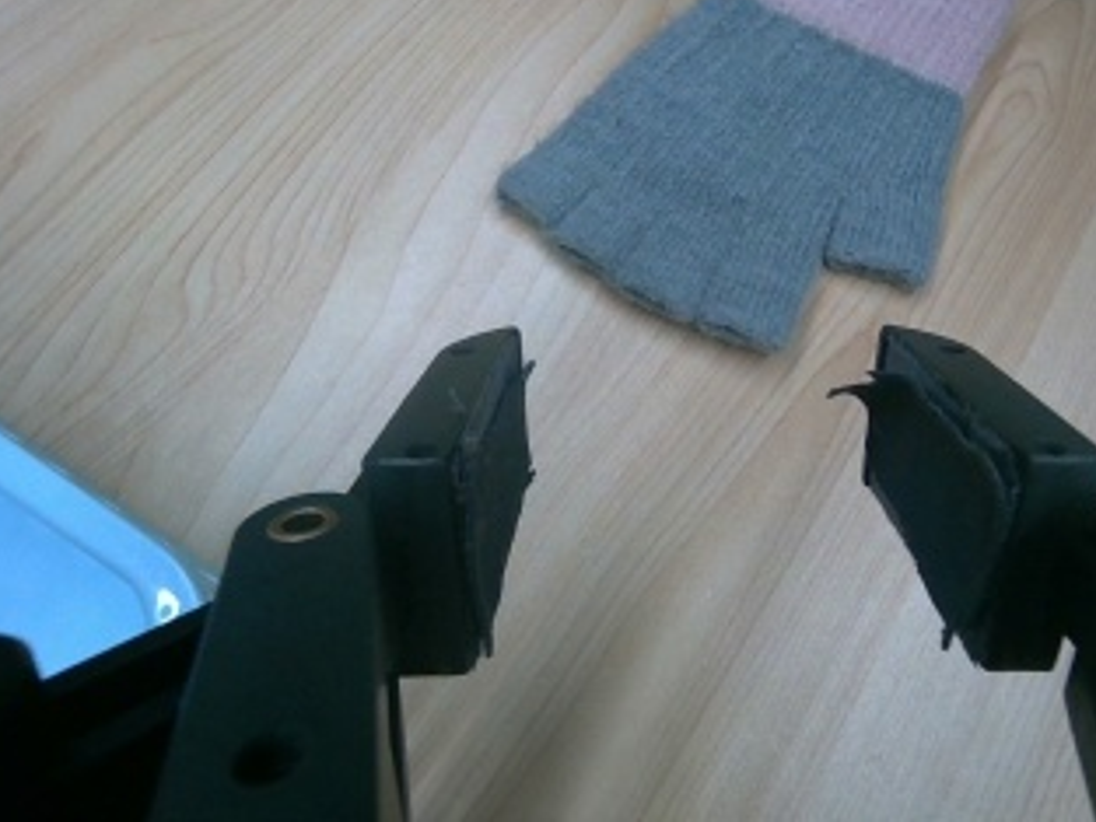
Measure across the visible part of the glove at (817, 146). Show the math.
Real size ≈ 10.5 cm
Endpoints: (606, 82), (944, 185)
Apparent size = √((944 - 606)² + (185 - 82)²) = 353 px
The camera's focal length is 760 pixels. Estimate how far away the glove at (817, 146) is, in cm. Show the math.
Depth = focal length · real size / apparent size = 760 · 10.5 / 353 = 22.6 cm
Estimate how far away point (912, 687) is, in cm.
17.3
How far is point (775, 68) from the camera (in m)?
0.239
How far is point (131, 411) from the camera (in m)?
0.189
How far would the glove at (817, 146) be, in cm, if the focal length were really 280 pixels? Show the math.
Depth = focal length · real size / apparent size = 280 · 10.5 / 353 = 8.3 cm
